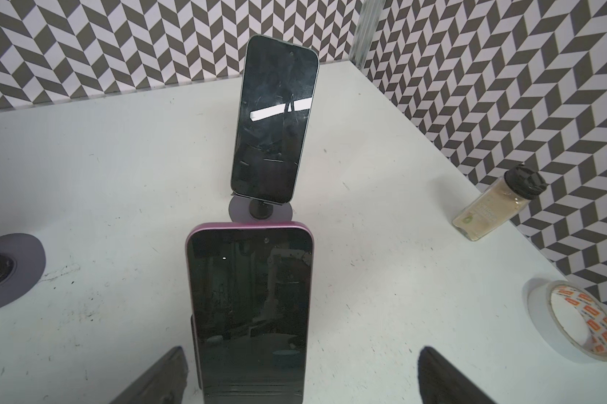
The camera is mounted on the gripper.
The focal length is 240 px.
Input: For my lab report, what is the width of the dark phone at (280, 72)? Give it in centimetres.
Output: 7.0
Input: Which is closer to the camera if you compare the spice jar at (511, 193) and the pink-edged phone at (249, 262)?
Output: pink-edged phone
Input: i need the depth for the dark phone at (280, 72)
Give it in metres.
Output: 0.237
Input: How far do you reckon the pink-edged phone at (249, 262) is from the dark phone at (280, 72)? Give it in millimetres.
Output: 185
